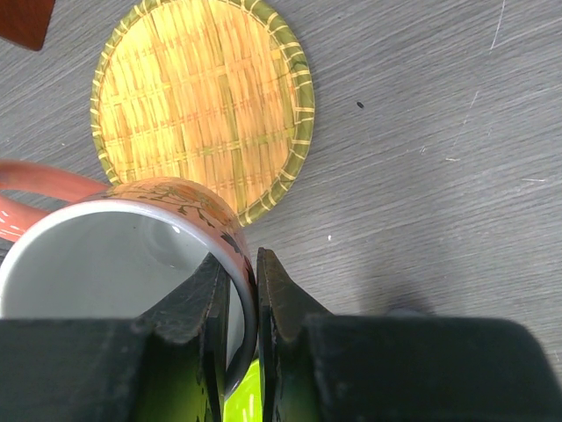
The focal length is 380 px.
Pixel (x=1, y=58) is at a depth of 33.4 cm.
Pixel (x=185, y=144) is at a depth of 28.8 cm.
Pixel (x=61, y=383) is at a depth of 2.9 cm.
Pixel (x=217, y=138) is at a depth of 28.1 cm.
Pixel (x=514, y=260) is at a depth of 25.3 cm.
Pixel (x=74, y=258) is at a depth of 13.6 cm.
